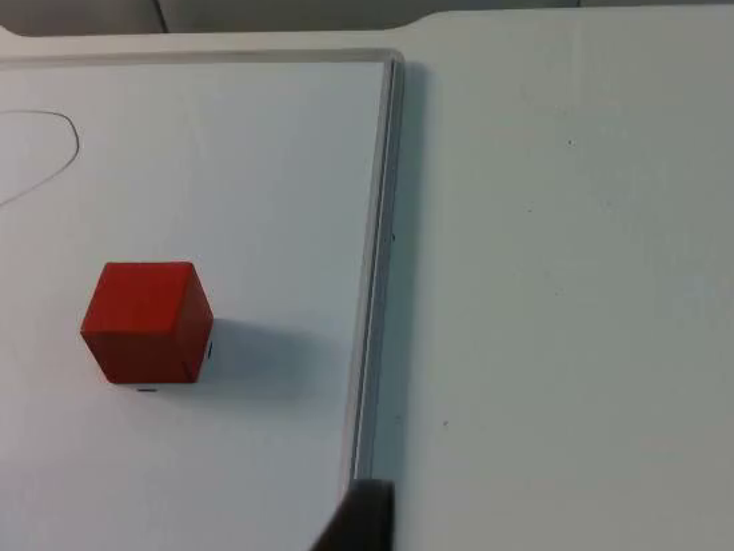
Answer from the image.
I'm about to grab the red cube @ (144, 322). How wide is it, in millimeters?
74 mm
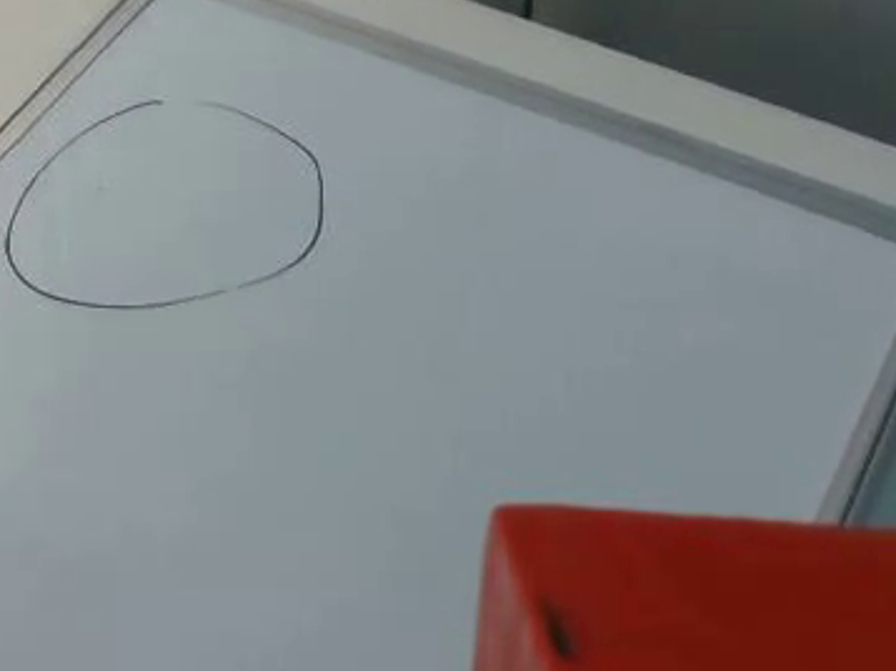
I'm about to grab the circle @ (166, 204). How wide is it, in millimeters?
130 mm
